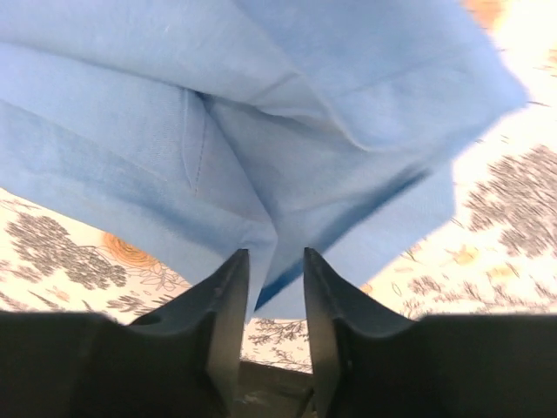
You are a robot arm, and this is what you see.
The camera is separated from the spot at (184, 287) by 0.251 m.
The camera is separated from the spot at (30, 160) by 0.179 m.
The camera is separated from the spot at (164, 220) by 0.197 m.
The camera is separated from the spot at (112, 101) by 0.149 m.
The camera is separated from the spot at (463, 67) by 0.128 m.
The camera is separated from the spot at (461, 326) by 0.033 m.
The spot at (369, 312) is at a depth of 0.080 m.
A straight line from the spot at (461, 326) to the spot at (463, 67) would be 0.127 m long.
